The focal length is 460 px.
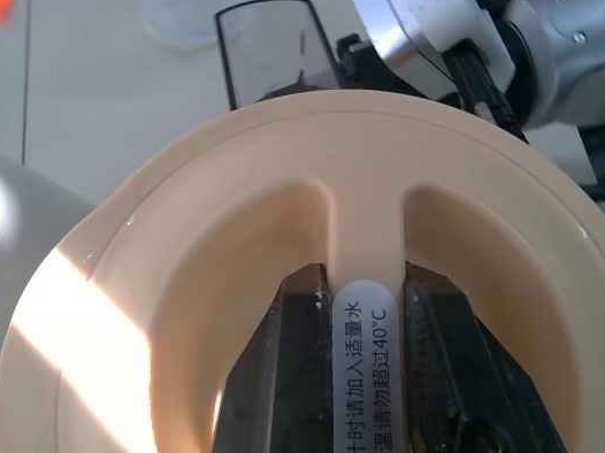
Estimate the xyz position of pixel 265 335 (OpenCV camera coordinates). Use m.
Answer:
(-0.006, 0.017, 0.071)

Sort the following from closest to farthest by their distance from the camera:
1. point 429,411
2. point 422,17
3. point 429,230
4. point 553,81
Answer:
point 429,411 < point 429,230 < point 422,17 < point 553,81

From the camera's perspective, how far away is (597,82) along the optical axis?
0.684 ft

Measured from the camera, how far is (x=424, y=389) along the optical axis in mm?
68

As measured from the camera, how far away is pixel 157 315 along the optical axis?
90mm

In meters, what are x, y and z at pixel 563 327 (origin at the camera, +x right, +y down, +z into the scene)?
(0.053, 0.021, 0.090)

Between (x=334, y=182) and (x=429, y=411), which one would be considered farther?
(x=334, y=182)

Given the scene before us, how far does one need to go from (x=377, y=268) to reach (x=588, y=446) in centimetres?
5.1

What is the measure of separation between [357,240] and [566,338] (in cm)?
4.7

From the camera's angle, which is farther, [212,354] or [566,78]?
[566,78]

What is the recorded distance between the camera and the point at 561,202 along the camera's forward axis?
0.327 ft

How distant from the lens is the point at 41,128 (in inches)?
12.49

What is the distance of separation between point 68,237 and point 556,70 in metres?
0.206

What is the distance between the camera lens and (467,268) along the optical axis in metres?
0.108

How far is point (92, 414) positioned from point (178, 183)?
50 millimetres

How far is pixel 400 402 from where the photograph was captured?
0.076 metres

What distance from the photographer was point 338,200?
0.098 metres

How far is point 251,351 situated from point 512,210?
6.6 centimetres

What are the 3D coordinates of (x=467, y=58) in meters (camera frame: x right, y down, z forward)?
(0.053, -0.054, 0.145)

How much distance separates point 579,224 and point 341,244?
54 mm

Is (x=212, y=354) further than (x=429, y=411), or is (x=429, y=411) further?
(x=212, y=354)

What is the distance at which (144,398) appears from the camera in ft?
0.274

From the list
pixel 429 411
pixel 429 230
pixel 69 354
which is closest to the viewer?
pixel 429 411
